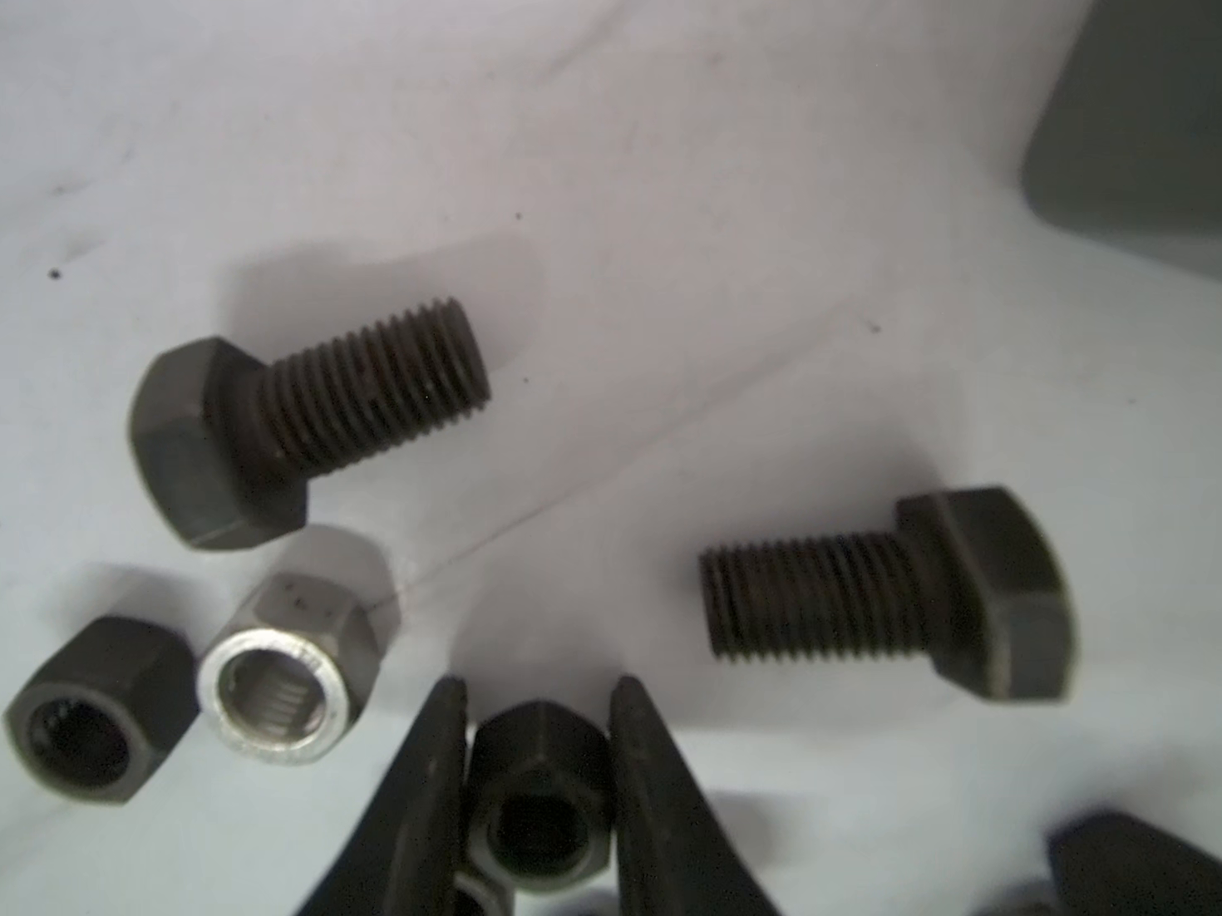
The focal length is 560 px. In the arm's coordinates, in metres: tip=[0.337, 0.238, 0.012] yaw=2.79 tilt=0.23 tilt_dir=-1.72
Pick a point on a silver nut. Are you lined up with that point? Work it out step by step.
Silver nut: at (291, 670)
Going straight down, the gripper lands at: (538, 719)
Error right in the picture ≈ -0.039 m
Error up in the picture ≈ 0.011 m
Picture right, in the arm's axes = (cos(yaw), sin(yaw)) = (cos(2.79), sin(2.79)) = (-0.939, 0.344)
Picture up, in the arm's axes = (-sin(yaw), cos(yaw)) = (-0.344, -0.939)
Move = error right * picture right + error up * picture up = -0.039 * (-0.939, 0.344) + 0.011 * (-0.344, -0.939) = (0.033, -0.024) m
Goal = tip + move = (0.337, 0.238) + (0.033, -0.024) = (0.370, 0.214) m
Distance to move = sqrt(0.033^2 + (-0.024)^2) = 0.041 m
Lined up (within 0.02 m)? 0.041 >= 0.02, so no
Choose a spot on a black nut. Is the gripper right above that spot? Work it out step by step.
Black nut: at (539, 810)
Going straight down, the gripper lands at: (538, 719)
Error right in the picture ≈ 0.001 m
Error up in the picture ≈ -0.007 m
Picture right, in the arm's axes = (cos(yaw), sin(yaw)) = (cos(2.79), sin(2.79)) = (-0.939, 0.344)
Picture up, in the arm's axes = (-sin(yaw), cos(yaw)) = (-0.344, -0.939)
Move = error right * picture right + error up * picture up = 0.001 * (-0.939, 0.344) + (-0.007) * (-0.344, -0.939) = (0.001, 0.007) m
Goal = tip + move = (0.337, 0.238) + (0.001, 0.007) = (0.338, 0.245) m
Distance to move = sqrt(0.001^2 + 0.007^2) = 0.007 m
Lined up (within 0.02 m)? 0.007 < 0.02, so yes
